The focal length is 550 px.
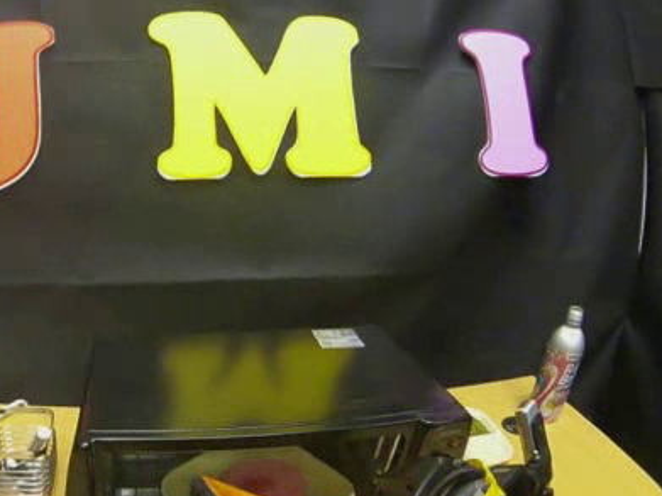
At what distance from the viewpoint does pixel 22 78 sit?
613 mm

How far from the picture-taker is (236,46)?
2.371 feet

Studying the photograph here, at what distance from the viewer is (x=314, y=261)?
80.7cm

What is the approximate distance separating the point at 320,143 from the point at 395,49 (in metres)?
0.23

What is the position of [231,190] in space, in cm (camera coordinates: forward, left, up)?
(74.4, 13.7, 9.0)

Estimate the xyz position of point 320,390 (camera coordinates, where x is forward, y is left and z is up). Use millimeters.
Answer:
(438, 2, -130)

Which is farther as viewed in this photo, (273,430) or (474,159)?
(474,159)

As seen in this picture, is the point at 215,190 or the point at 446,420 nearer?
the point at 446,420

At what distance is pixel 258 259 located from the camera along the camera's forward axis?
773 millimetres

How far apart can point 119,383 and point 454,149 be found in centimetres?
67.7

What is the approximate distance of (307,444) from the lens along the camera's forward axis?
1.222 feet

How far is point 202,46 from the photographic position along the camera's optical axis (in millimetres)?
705

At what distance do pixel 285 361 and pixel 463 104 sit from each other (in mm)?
608

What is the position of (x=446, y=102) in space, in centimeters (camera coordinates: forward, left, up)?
(86.1, -21.0, 25.8)

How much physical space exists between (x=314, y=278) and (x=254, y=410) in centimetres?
42.8

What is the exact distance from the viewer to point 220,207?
742mm

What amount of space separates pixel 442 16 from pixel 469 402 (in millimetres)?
682

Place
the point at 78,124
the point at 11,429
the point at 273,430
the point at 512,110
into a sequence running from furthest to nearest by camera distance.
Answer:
the point at 512,110, the point at 78,124, the point at 11,429, the point at 273,430

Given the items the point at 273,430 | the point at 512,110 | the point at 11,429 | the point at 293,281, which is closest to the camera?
the point at 273,430

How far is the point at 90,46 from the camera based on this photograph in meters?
0.65

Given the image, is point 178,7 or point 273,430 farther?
point 178,7

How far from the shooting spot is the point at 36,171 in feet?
2.09

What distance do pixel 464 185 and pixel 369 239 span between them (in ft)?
0.67
